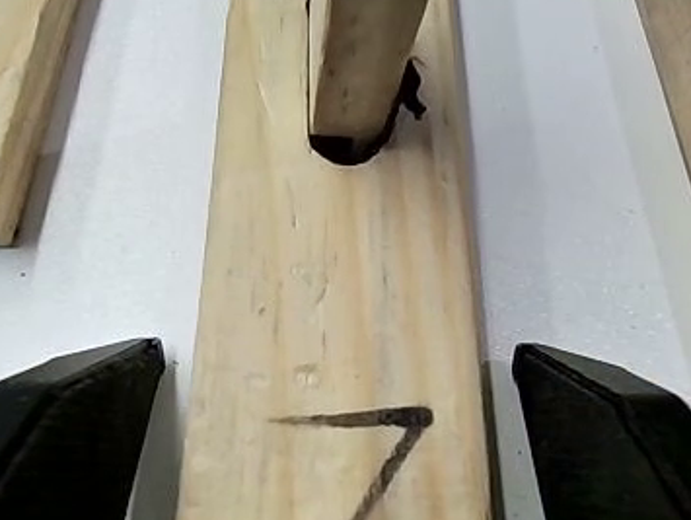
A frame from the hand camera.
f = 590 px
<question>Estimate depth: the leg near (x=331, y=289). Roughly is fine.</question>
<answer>83 millimetres</answer>
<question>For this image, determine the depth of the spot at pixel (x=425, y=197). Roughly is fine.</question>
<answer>89 millimetres</answer>
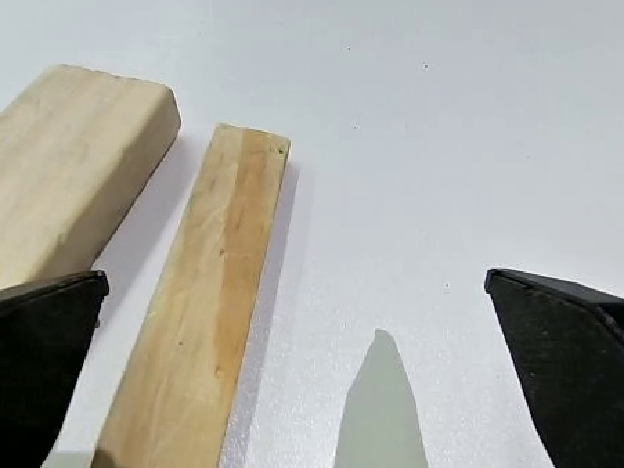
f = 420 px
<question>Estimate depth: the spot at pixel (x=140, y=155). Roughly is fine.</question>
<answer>131 millimetres</answer>
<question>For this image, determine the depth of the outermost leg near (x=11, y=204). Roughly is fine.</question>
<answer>108 millimetres</answer>
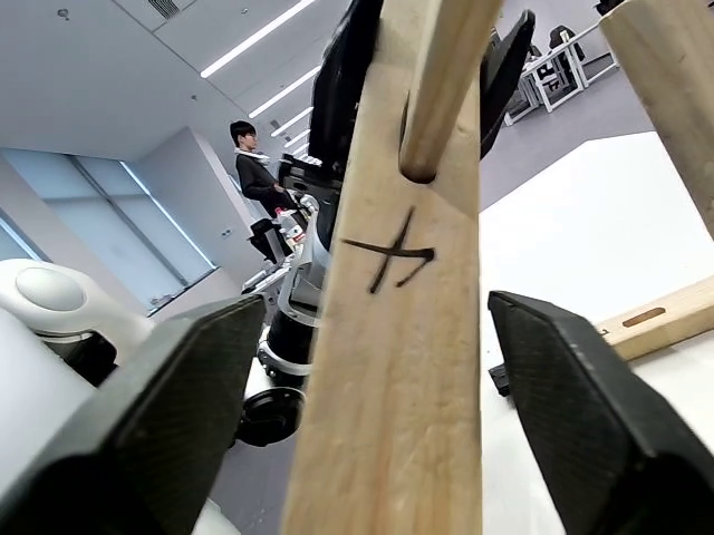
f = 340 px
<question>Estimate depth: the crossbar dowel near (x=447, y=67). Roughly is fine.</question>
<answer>73 millimetres</answer>
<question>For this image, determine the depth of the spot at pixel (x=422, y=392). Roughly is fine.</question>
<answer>78 millimetres</answer>
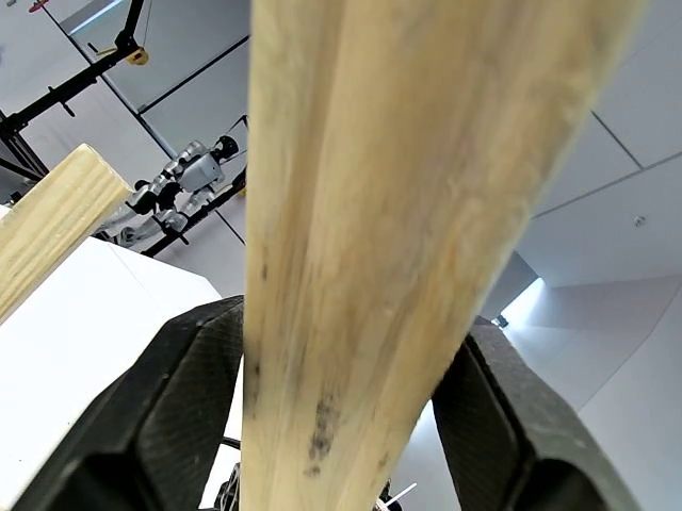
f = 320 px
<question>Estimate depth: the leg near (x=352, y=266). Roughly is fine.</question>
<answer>55 millimetres</answer>
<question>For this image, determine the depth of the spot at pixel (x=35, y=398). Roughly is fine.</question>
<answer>321 millimetres</answer>
